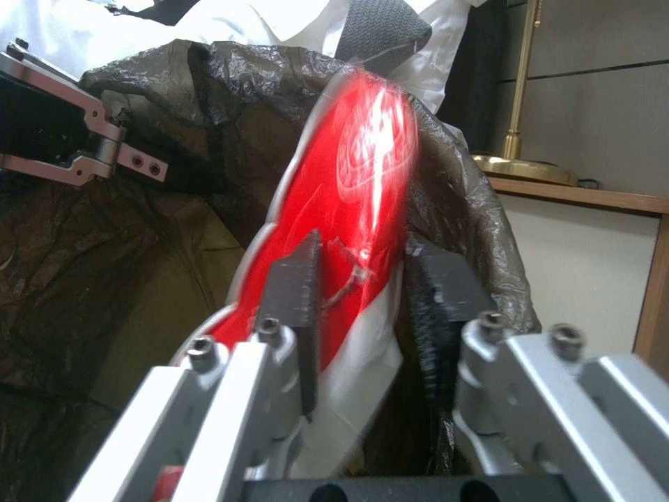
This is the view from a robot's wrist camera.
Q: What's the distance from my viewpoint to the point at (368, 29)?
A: 54.2 cm.
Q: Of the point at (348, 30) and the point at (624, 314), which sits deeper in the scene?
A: The point at (348, 30).
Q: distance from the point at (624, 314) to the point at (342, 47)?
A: 45.4 cm.
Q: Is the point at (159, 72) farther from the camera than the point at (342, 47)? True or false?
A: False.
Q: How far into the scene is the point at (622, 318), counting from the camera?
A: 32.7 cm.
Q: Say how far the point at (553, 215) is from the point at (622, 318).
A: 9.7 cm.
